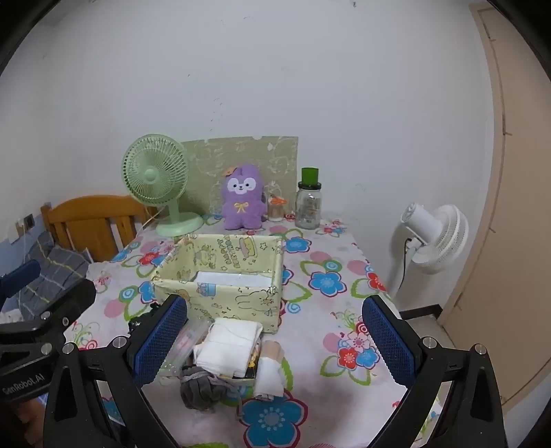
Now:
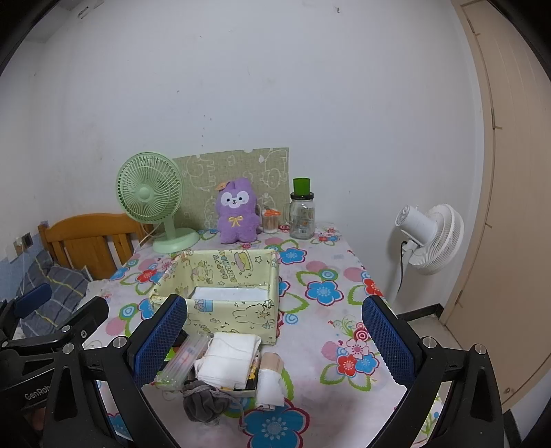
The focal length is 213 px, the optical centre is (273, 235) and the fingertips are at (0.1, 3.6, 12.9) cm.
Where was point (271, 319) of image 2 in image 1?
[274, 307]
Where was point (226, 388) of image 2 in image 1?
[225, 376]
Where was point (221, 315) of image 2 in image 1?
[223, 300]
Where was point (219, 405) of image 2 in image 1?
[217, 393]
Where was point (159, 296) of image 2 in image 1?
[160, 278]
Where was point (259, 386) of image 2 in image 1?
[258, 374]
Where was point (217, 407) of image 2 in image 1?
[214, 395]
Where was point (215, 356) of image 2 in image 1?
[215, 342]
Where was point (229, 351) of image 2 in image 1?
[229, 338]
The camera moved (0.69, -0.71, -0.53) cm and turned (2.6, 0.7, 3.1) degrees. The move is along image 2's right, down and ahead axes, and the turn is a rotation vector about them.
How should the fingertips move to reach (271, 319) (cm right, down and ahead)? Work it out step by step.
In image 1: (274, 307)
Lens distortion: small
Corrected for the turn = (274, 307) rotated by (-2.6, -0.7, -3.1) degrees = (276, 318)
Shift in x = 276 - 271 = 5 px, too small to triangulate
Depth by eye ≈ 28.5 cm
Right of the camera ≈ -0.4 cm
Down from the camera ≈ 11.9 cm
From the fingertips = (right, down, depth) - fingertips = (-0.4, 11.9, 28.5) - (0.1, 3.6, 12.9) = (-0.5, 8.3, 15.6) cm
Would closing now pinch that exact spot? no
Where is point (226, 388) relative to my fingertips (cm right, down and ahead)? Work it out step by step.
In image 1: (225, 376)
Lens distortion: too large to triangulate
Depth by eye ≈ 21.5 cm
Right of the camera ≈ -6.1 cm
Down from the camera ≈ 19.5 cm
From the fingertips = (right, down, depth) - fingertips = (-6.1, 19.5, 21.5) - (0.1, 3.6, 12.9) = (-6.2, 15.9, 8.6) cm
Would closing now pinch that exact spot? no
